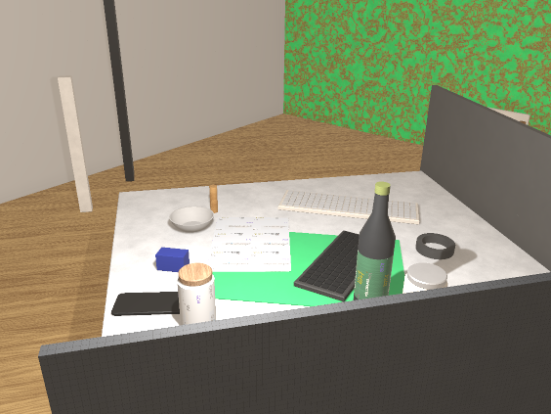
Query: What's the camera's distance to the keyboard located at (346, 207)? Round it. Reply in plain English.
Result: Close to 1.6 m.
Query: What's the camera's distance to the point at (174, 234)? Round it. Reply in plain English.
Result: Close to 1.4 m.
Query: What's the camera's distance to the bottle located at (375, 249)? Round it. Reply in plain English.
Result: Close to 1.0 m.
